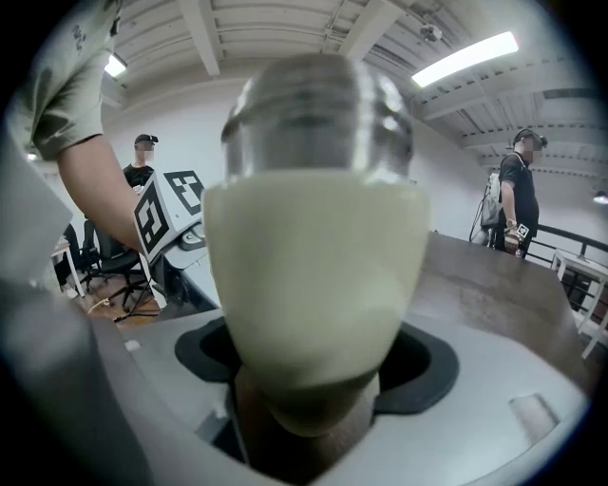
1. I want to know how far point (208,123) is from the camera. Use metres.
Its depth is about 1.176 m.
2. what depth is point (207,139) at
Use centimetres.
123.5 cm.
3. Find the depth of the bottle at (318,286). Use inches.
Somewhere near 1.6 in.
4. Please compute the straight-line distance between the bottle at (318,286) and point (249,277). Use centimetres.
2.2 cm or so.
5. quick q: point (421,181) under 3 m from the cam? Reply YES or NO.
YES
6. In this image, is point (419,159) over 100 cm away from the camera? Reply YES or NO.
YES
